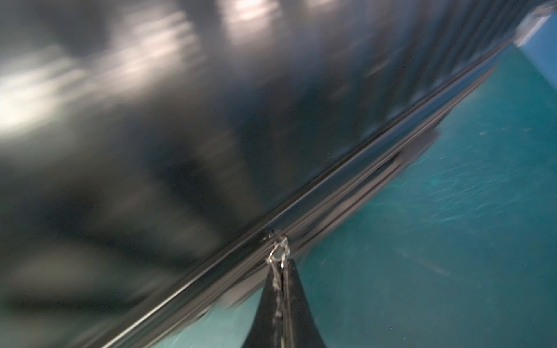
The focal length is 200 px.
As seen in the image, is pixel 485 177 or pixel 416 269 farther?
pixel 485 177

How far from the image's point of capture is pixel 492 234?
0.21m

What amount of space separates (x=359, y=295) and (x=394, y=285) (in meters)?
0.04

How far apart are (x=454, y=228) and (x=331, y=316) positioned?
16.0 centimetres

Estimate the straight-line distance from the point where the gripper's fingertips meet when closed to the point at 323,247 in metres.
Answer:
0.13

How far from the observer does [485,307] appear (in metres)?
0.18

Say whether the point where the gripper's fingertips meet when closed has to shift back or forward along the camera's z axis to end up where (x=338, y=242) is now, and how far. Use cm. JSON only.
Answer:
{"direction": "forward", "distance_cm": 11.9}

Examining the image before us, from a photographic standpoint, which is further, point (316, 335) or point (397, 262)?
point (397, 262)

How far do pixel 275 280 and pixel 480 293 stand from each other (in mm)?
226

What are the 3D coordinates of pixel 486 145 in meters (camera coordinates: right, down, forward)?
(0.282, -0.030, 0.262)

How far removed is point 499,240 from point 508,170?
3.75 inches

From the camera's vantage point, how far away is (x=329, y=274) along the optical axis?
19.9cm

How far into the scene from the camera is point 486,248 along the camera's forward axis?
0.20m

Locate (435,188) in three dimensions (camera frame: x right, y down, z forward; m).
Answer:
(0.192, 0.022, 0.236)

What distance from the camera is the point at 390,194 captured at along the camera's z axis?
0.24m

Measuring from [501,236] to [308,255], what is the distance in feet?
0.67

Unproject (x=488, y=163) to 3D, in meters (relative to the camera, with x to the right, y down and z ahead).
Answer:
(0.269, -0.007, 0.248)

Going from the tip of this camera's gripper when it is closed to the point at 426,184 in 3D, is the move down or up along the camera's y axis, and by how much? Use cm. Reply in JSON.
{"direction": "up", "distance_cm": 3.3}

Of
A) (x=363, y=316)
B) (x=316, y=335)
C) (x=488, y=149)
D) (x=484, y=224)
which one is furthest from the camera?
(x=488, y=149)

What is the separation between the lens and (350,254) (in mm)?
207

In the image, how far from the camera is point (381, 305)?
0.18 metres

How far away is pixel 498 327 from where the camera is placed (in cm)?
17.1

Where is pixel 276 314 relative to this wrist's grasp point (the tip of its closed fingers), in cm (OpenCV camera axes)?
(-0.1, -0.2, -2.5)

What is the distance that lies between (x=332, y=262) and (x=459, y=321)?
0.12m

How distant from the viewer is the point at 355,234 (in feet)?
0.71

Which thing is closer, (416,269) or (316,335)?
(316,335)

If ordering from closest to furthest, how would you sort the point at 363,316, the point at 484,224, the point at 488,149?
the point at 363,316, the point at 484,224, the point at 488,149
